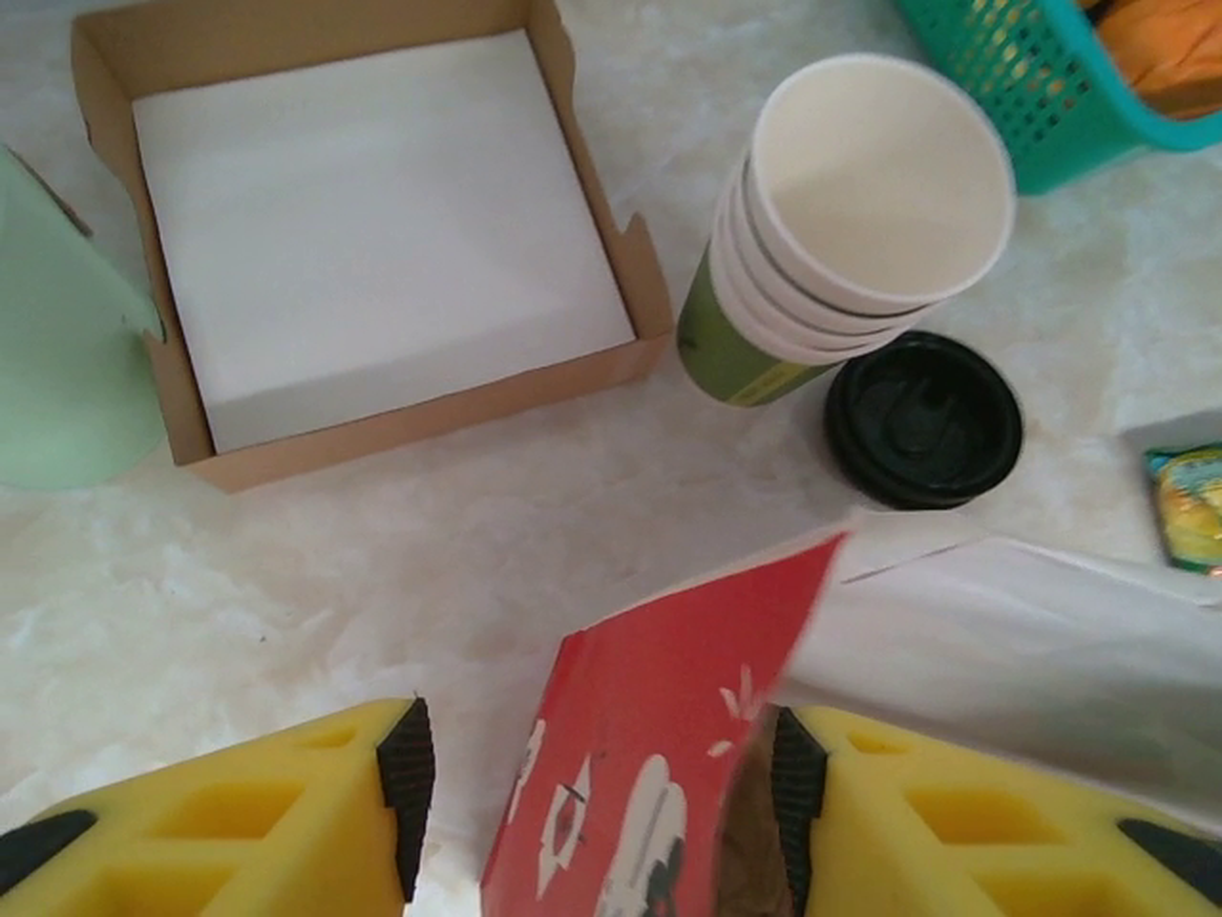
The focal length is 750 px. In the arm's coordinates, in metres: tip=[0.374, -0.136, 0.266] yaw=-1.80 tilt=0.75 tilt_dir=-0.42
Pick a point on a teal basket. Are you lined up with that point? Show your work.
Teal basket: at (1028, 58)
Spot straight below the gripper: (504, 694)
Error right in the image ≈ 0.245 m
Error up in the image ≈ 0.305 m
Image right, in the arm's axes = (cos(yaw), sin(yaw)) = (cos(-1.80), sin(-1.80)) = (-0.227, -0.974)
Image up, in the arm's axes = (-sin(yaw), cos(yaw)) = (0.974, -0.227)
Move = error right × image right + error up × image up = 0.245 × (-0.227, -0.974) + 0.305 × (0.974, -0.227) = (0.241, -0.308) m
Goal = tip + move = (0.374, -0.136) + (0.241, -0.308) = (0.615, -0.444) m
Length of the move = √(0.241² + (-0.308)²) = 0.391 m
Lined up (within 0.02 m)? 0.391 ≥ 0.02, so no
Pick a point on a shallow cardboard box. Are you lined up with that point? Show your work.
Shallow cardboard box: at (159, 46)
Spot straight below the gripper: (504, 694)
Error right in the image ≈ -0.170 m
Error up in the image ≈ 0.285 m
Image right, in the arm's axes = (cos(yaw), sin(yaw)) = (cos(-1.80), sin(-1.80)) = (-0.227, -0.974)
Image up, in the arm's axes = (-sin(yaw), cos(yaw)) = (0.974, -0.227)
Move = error right × image right + error up × image up = -0.170 × (-0.227, -0.974) + 0.285 × (0.974, -0.227) = (0.316, 0.101) m
Goal = tip + move = (0.374, -0.136) + (0.316, 0.101) = (0.690, -0.035) m
Length of the move = √(0.316² + 0.101²) = 0.332 m
Lined up (within 0.02 m)? 0.332 ≥ 0.02, so no
